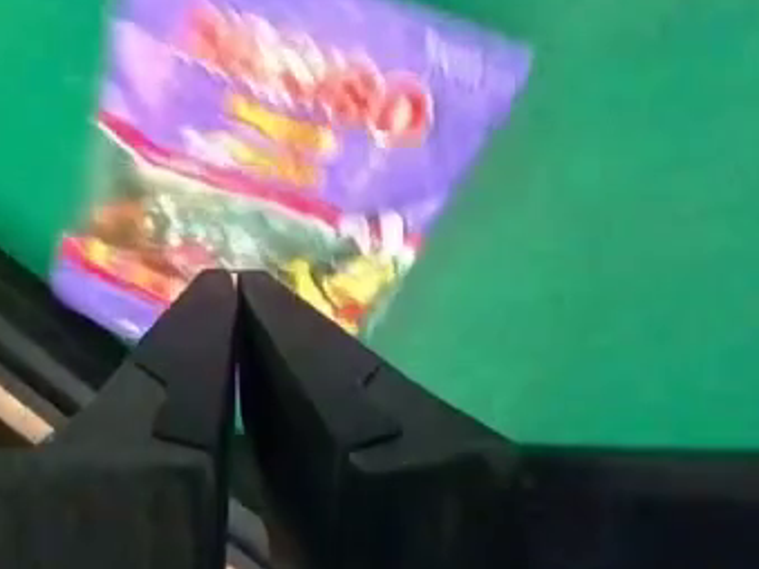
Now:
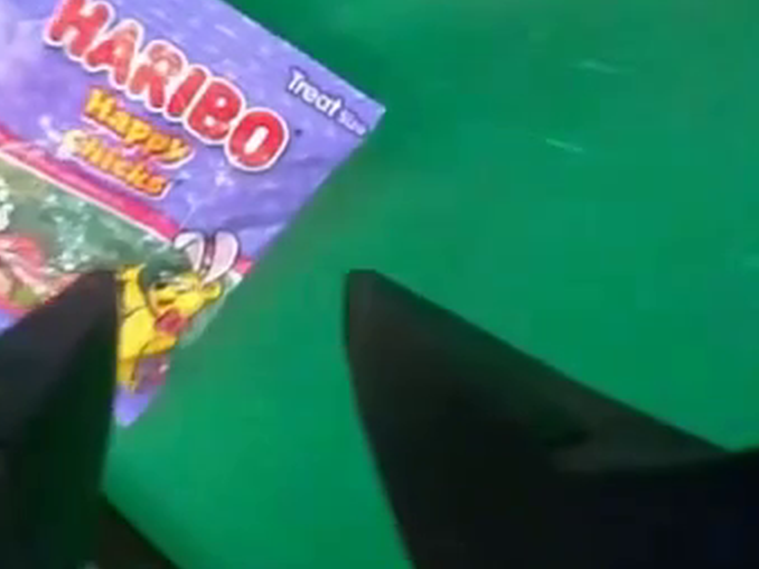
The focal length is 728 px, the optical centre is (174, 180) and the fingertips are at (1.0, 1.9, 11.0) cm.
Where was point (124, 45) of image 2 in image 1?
[253, 46]
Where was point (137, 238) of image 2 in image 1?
[300, 230]
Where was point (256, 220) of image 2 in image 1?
[417, 193]
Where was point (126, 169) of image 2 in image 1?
[278, 164]
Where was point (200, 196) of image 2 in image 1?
[355, 178]
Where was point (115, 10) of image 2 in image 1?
[239, 14]
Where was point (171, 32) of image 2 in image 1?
[296, 23]
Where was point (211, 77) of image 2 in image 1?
[344, 58]
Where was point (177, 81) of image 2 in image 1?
[311, 70]
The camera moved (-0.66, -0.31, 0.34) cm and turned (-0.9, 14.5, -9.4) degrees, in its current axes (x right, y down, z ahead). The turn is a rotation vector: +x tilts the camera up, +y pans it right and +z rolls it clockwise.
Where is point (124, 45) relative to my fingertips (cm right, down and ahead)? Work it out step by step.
In image 1: (253, 46)
Lens distortion: small
Corrected for the turn = (253, 46) rotated by (0.9, -14.5, 9.4) degrees = (91, 34)
Shift in x = 91 - 124 = -33 px
Pixels from centre = 91 - 174 = -83 px
Depth = (focal length * move right - pixels from centre * move ahead) / shift = (728 * (-0.66) - (-83) * 0.34) / (-33) = (-480.48 - (-28.22)) / (-33) = -452.26 / (-33) = 13.7 cm
Right of the camera = (x - centre x) * depth / focal length = (124 - 174) * 13.7 / 728 = -0.9 cm
Down from the camera = (y - centre y) * depth / focal length = (45 - 180) * 13.7 / 728 = -2.5 cm
From the fingertips = (right, down, depth) - fingertips = (-0.9, -2.5, 13.7) - (1.0, 1.9, 11.0) = (-1.9, -4.4, 2.7) cm
Between the fingers? no
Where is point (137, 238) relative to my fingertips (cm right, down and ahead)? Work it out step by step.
In image 1: (300, 230)
Lens distortion: small
Corrected for the turn = (300, 230) rotated by (0.9, -14.5, 9.4) degrees = (106, 223)
Shift in x = 106 - 137 = -31 px
Pixels from centre = 106 - 174 = -68 px
Depth = (focal length * move right - pixels from centre * move ahead) / shift = (728 * (-0.66) - (-68) * 0.34) / (-31) = (-480.48 - (-23.12)) / (-31) = -457.36 / (-31) = 14.8 cm
Right of the camera = (x - centre x) * depth / focal length = (137 - 174) * 14.8 / 728 = -0.8 cm
Down from the camera = (y - centre y) * depth / focal length = (238 - 180) * 14.8 / 728 = 1.2 cm
From the fingertips = (right, down, depth) - fingertips = (-0.8, 1.2, 14.8) - (1.0, 1.9, 11.0) = (-1.8, -0.7, 3.8) cm
Between the fingers? no
